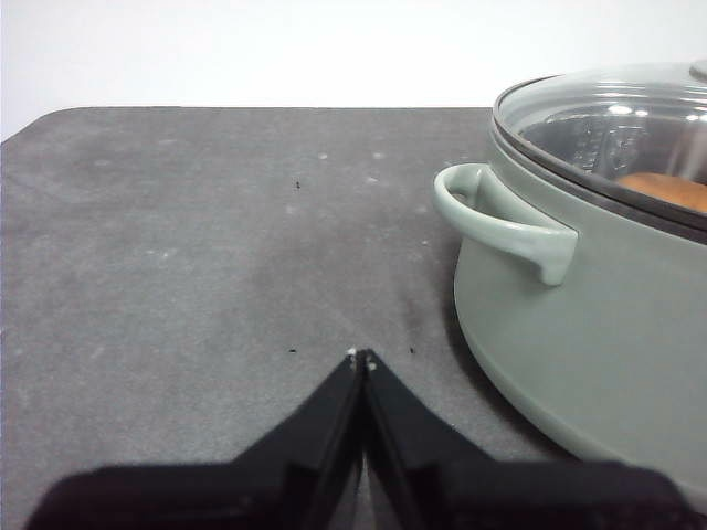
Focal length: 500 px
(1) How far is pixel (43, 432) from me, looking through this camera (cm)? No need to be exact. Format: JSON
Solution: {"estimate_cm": 25}
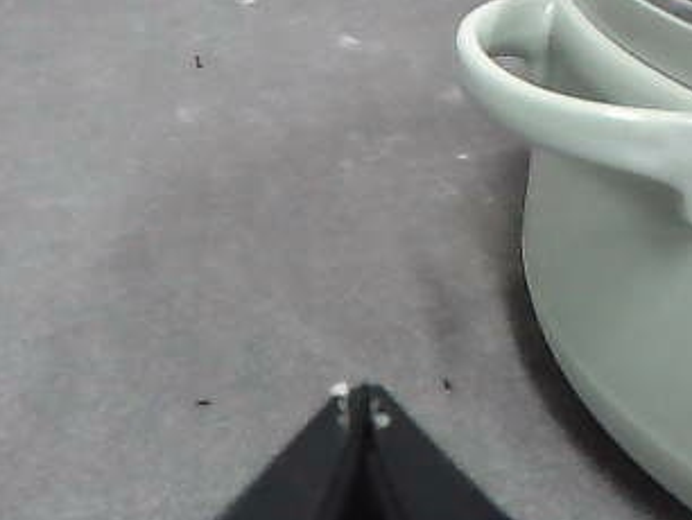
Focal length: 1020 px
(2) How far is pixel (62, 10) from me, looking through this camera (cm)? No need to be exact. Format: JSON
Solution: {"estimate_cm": 57}
